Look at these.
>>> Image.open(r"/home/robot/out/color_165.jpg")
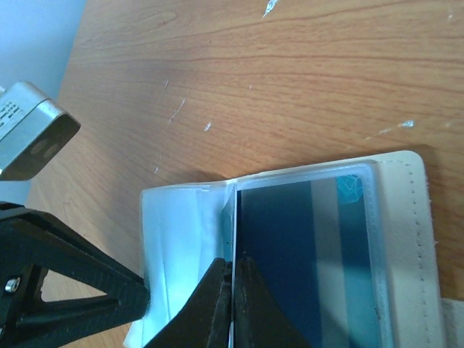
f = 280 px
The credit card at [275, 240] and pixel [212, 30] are 13.6 cm apart.
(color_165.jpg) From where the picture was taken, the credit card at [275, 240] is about 11.0 cm away.
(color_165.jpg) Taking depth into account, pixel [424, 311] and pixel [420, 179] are 3.6 cm apart.
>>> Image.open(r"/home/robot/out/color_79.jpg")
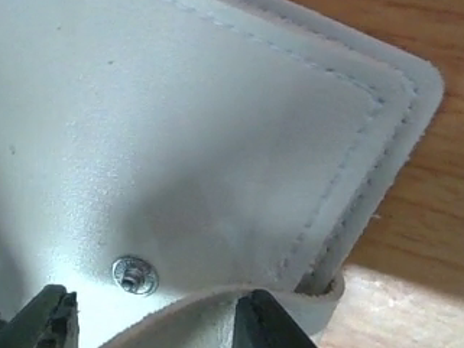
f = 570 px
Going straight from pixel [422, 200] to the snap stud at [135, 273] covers 5.1 cm.
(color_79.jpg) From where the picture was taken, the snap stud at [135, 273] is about 10.2 cm away.
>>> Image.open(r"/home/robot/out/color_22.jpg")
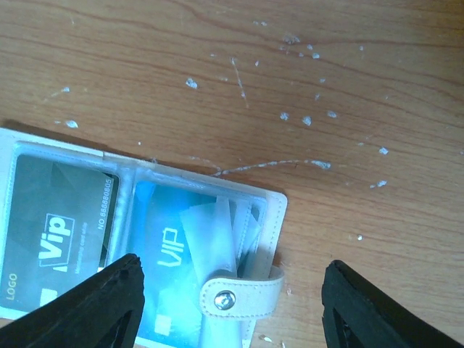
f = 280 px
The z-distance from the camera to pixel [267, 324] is 16.4 cm.
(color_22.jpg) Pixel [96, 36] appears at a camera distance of 14.7 cm.
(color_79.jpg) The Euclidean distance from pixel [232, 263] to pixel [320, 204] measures 1.8 cm.
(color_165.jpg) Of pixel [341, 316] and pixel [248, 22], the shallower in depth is pixel [341, 316].
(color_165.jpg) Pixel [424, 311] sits 7.7 cm from the camera.
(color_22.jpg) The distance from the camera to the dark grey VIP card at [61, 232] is 14.8 cm.
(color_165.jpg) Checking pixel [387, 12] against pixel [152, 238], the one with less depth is pixel [387, 12].
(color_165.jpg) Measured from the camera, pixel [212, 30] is 17.6 cm away.
